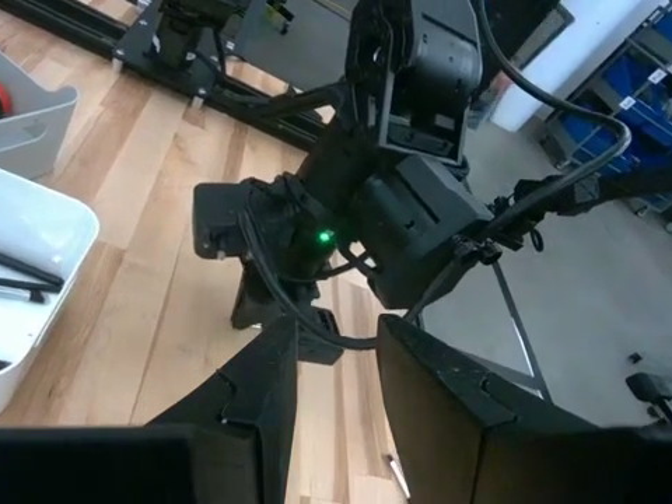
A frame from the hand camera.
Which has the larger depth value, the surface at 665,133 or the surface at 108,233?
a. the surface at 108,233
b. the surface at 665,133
b.
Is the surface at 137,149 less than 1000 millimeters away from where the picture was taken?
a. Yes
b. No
a.
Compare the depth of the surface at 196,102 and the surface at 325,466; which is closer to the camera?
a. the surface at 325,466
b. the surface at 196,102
a.
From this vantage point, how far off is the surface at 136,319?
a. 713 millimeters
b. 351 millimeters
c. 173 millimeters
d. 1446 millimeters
b.
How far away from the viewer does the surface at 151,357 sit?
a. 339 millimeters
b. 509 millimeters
a.
